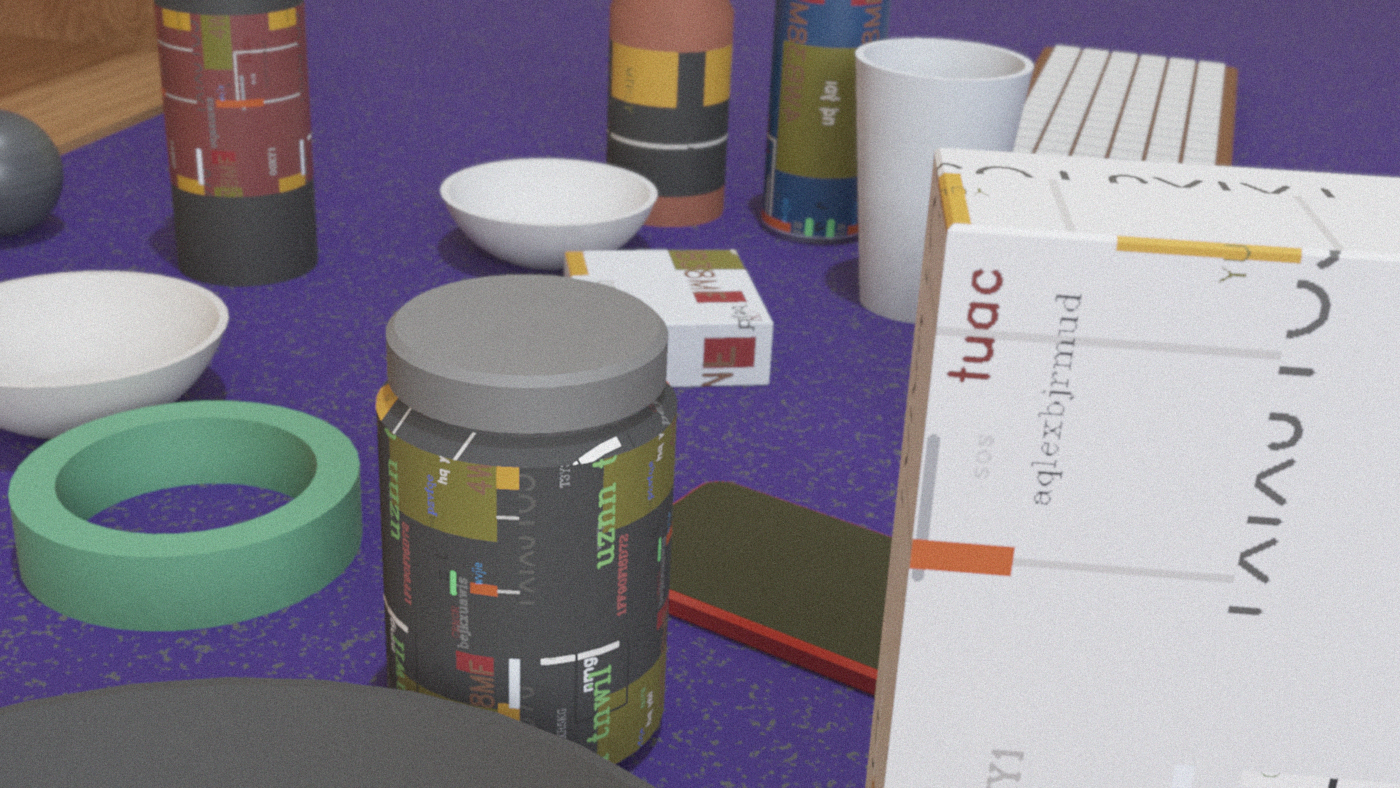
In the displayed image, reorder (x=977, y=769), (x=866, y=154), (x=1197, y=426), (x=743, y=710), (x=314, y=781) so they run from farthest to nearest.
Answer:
1. (x=866, y=154)
2. (x=743, y=710)
3. (x=314, y=781)
4. (x=977, y=769)
5. (x=1197, y=426)

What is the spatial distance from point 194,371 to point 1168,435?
15.84 inches

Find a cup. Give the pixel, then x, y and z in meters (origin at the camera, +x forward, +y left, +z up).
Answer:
(909, 143), at (0.660, -0.084, 0.100)

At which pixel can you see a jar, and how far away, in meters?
[530,504], 0.366 meters

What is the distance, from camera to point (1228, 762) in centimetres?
26.5

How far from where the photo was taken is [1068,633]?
25.7 centimetres

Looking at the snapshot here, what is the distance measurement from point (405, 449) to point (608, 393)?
48 millimetres

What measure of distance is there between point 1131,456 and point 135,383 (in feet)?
1.270

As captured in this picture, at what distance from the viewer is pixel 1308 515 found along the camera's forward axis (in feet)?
0.806

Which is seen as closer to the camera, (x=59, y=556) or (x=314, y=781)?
(x=314, y=781)

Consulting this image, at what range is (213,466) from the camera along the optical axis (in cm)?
53.9

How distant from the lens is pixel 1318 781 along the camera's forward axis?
26.5 cm

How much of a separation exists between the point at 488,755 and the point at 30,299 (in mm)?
343

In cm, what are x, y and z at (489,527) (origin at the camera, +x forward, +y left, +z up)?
(36.9, 4.7, -3.0)

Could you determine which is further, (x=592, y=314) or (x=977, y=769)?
(x=592, y=314)

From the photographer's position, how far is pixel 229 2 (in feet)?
2.135

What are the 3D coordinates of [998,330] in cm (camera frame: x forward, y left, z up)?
(23.7, -4.3, 0.9)

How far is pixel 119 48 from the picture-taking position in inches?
41.18

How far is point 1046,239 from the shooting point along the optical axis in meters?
0.231
